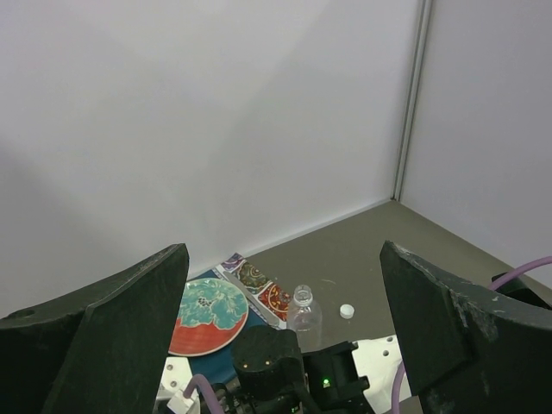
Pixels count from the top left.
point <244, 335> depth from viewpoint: 36 centimeters.
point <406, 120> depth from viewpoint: 107 centimeters.
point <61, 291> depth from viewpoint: 77 centimeters.
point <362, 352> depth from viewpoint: 38 centimeters.
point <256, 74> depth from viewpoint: 78 centimeters.
